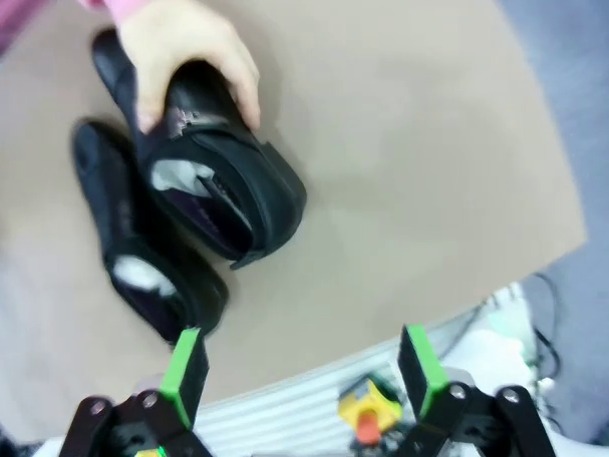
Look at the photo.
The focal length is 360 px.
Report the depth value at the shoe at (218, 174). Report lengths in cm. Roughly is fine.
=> 26 cm.
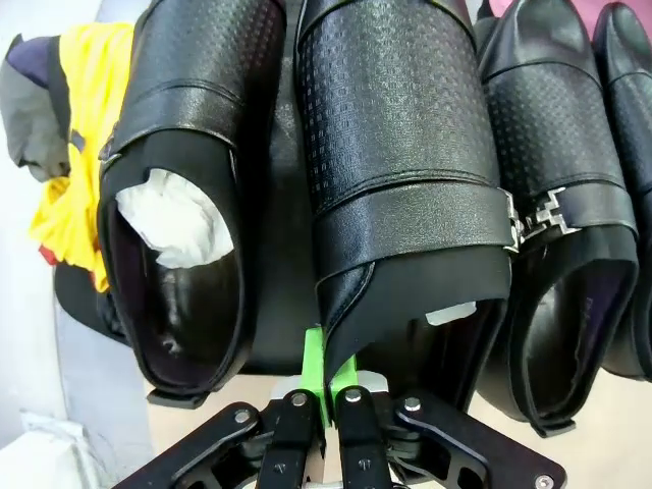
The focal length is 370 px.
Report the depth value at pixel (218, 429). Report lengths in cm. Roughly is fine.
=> 9 cm.
